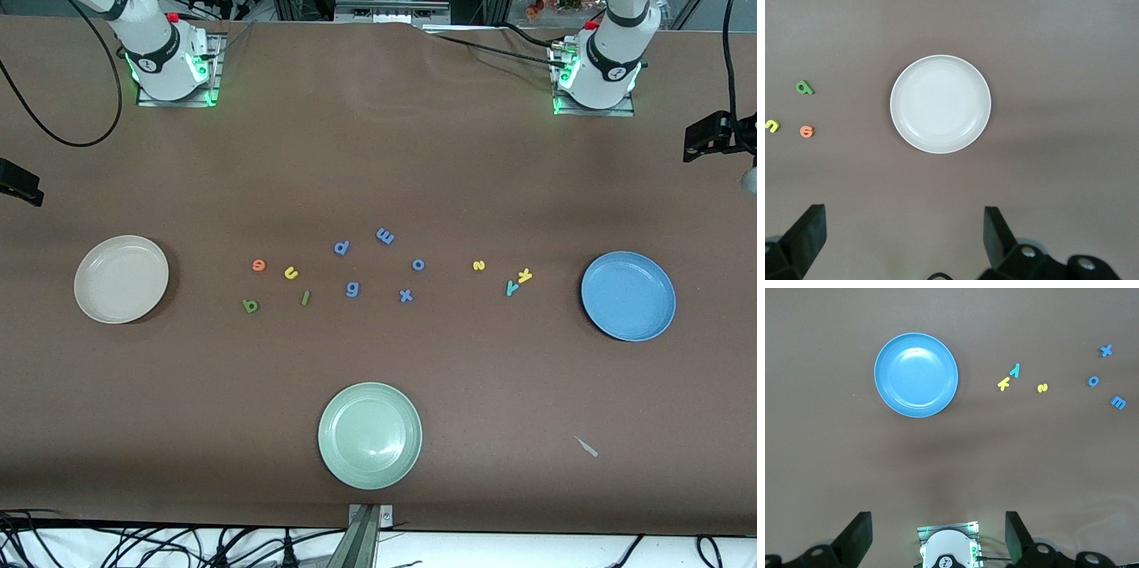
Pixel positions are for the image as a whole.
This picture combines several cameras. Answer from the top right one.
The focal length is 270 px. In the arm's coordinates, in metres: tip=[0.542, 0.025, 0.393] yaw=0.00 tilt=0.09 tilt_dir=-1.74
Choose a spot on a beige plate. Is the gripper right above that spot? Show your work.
Beige plate: at (940, 105)
Where the gripper would land: (920, 105)
Error right in the picture ≈ 0.042 m
Error up in the picture ≈ 0.000 m
Picture right, in the arm's axes = (cos(yaw), sin(yaw)) = (cos(0.00), sin(0.00)) = (1.000, 0.000)
Picture up, in the arm's axes = (-sin(yaw), cos(yaw)) = (0.000, 1.000)
Move = error right × picture right + error up × picture up = 0.042 × (1.000, 0.000) + 0.000 × (0.000, 1.000) = (0.042, 0.000) m
Target = tip + move = (0.542, 0.025) + (0.042, 0.000) = (0.584, 0.025) m
Distance to move = √(0.042² + 0.000²) = 0.042 m
Lined up (within 0.02 m)? 0.042 ≥ 0.02, so no
